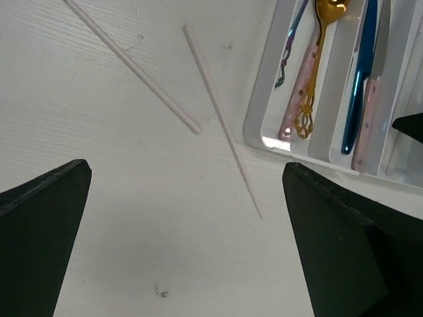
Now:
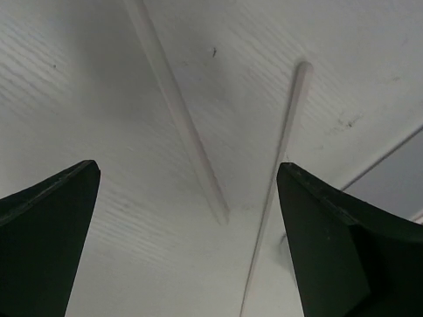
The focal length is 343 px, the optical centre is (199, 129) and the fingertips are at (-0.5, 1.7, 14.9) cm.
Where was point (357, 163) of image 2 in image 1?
[251, 67]
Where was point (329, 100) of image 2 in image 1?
[210, 38]
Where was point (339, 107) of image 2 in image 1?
[218, 40]
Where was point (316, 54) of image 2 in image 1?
[188, 20]
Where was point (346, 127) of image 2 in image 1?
[229, 49]
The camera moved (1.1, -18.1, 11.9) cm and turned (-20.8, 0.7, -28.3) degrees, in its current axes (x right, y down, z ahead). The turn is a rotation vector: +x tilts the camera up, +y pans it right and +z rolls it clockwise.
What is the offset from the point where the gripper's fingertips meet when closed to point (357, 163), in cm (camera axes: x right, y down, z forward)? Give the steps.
Match in image 1: (251, 67)
Lens distortion: small
With the camera's turn undone = (251, 67) rotated by (20.8, -0.7, 28.3) degrees = (312, -33)
Shift in y = -33 − 163 = -196 px
Pixels from centre = -33 − 129 = -162 px
Depth = (focal length × move down − pixels from centre × move ahead) / shift = (343 × (-18.1) − (-162) × 11.9) / (-196) = (-6208.3 − (-1927.8)) / (-196) = -4280.5 / (-196) = 21.8 cm
Right of the camera ≈ 10.2 cm
Down from the camera ≈ 2.2 cm
Offset = (right, down, depth) − fingertips = (10.2, 2.2, 21.8) − (-0.5, 1.7, 14.9) = (10.7, 0.5, 6.9) cm
Would closing now pinch that exact spot? no
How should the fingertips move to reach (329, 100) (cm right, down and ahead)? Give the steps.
Match in image 1: (210, 38)
Lens distortion: small
With the camera's turn undone = (210, 38) rotated by (20.8, -0.7, 28.3) degrees = (291, -91)
Shift in y = -91 − 100 = -191 px
Pixels from centre = -91 − 129 = -220 px
Depth = (focal length × move down − pixels from centre × move ahead) / shift = (343 × (-18.1) − (-220) × 11.9) / (-191) = (-6208.3 − (-2618)) / (-191) = -3590.3 / (-191) = 18.8 cm
Right of the camera = (x − centre x) × depth / focal length = (329 − 199) × 18.8 / 343 = 7.1 cm
Down from the camera = (y − centre y) × depth / focal length = (100 − 129) × 18.8 / 343 = -1.6 cm
Offset = (right, down, depth) − fingertips = (7.1, -1.6, 18.8) − (-0.5, 1.7, 14.9) = (7.6, -3.3, 3.9) cm
Would closing now pinch that exact spot? no
